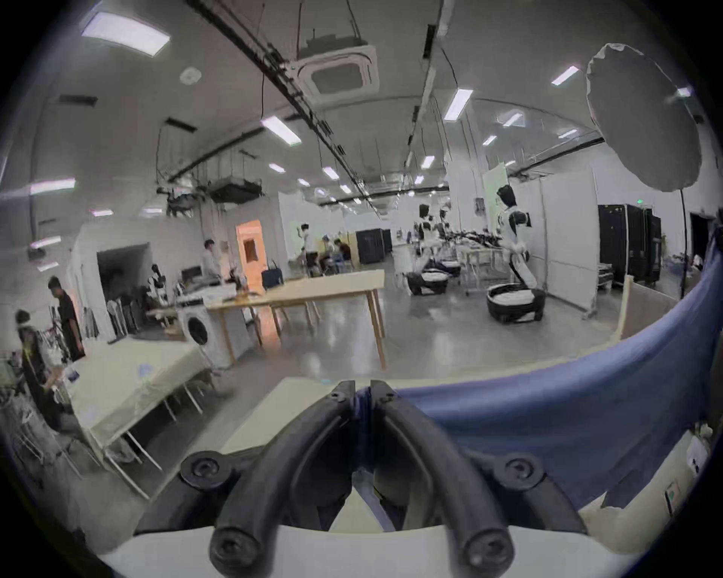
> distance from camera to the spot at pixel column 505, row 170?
245.8 cm
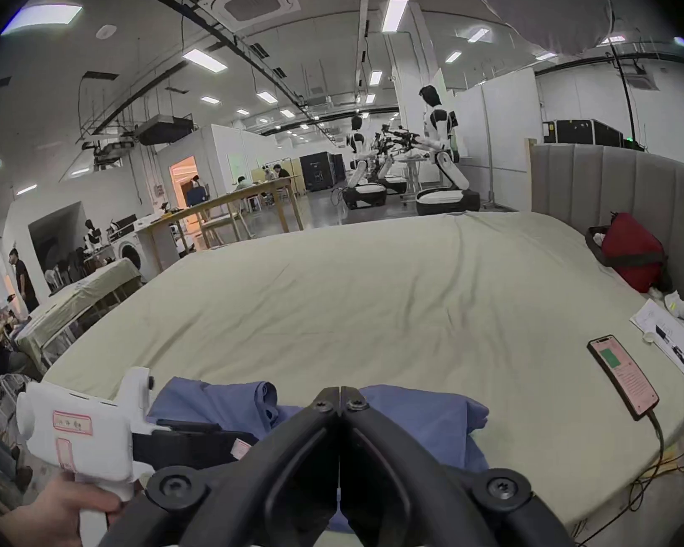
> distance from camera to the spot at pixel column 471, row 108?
262.6 cm
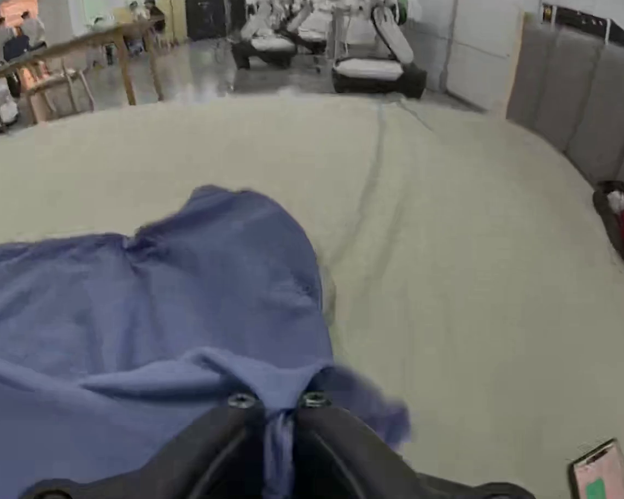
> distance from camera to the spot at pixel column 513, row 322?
27.4 cm
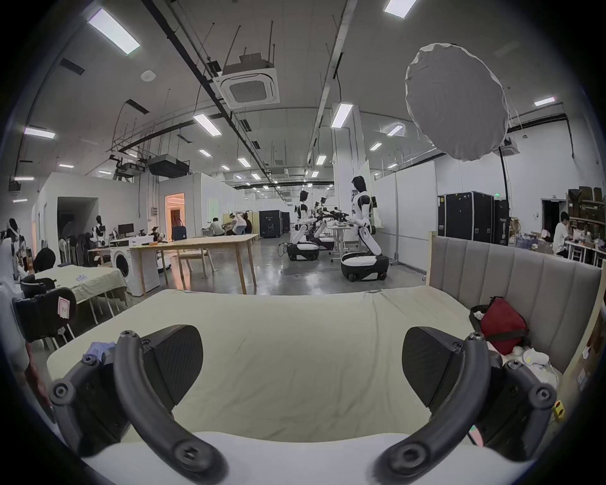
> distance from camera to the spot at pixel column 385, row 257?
246.8 cm
